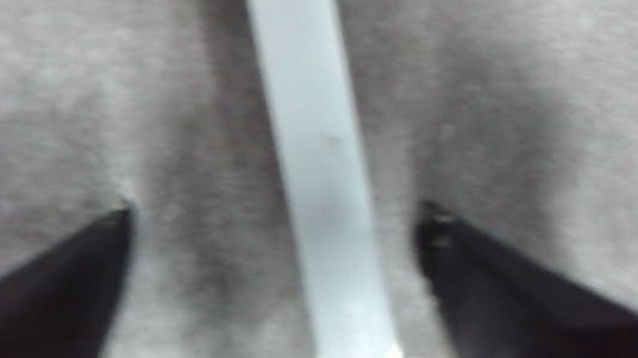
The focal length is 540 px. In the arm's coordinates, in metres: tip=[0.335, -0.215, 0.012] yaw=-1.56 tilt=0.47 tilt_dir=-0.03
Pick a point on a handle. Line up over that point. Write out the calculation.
Handle: at (298, 89)
Where the gripper would land: (276, 221)
Gap right in the picture ≈ 0.004 m
Gap up in the picture ≈ 0.029 m
Picture right, in the arm's axes = (cos(yaw), sin(yaw)) = (cos(-1.56), sin(-1.56)) = (0.011, -1.000)
Picture up, in the arm's axes = (-sin(yaw), cos(yaw)) = (1.000, 0.011)
Move = gap right × picture right + gap up × picture up = 0.004 × (0.011, -1.000) + 0.029 × (1.000, 0.011) = (0.029, -0.004) m
New position = tip + move = (0.335, -0.215) + (0.029, -0.004) = (0.364, -0.219) m
Length of the move = √(0.029² + (-0.004)²) = 0.029 m
Lined up already (within 0.02 m)? 0.029 ≥ 0.02, so no
